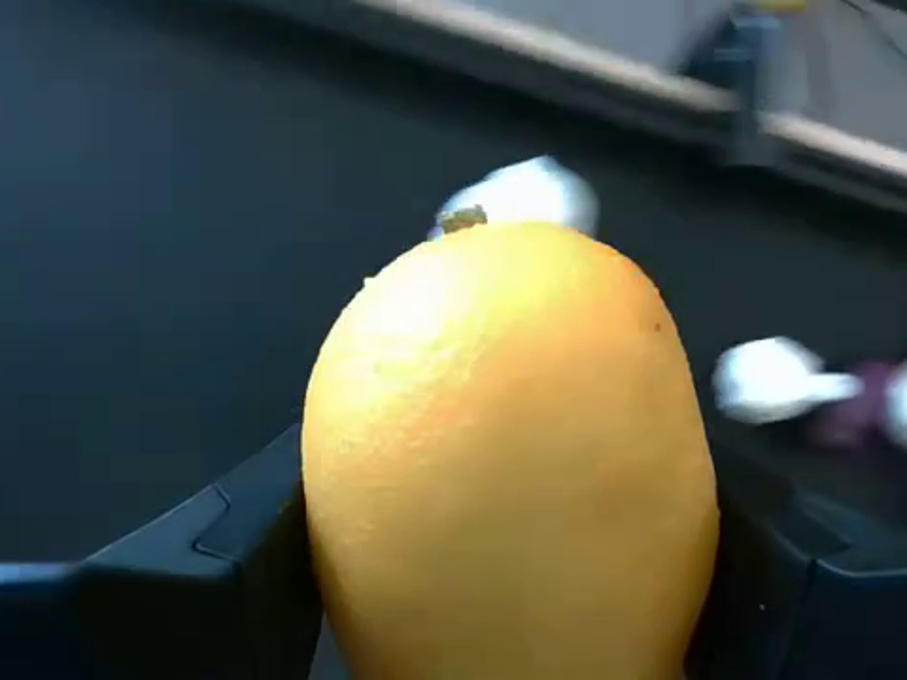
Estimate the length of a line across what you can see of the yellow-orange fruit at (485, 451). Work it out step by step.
True size ≈ 4.8 cm
Opposite edges: (303, 451), (705, 451)
Size in the image = 705 − 303 = 402 px
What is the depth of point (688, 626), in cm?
7.2
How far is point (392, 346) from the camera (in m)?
0.07
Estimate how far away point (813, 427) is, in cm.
27.2
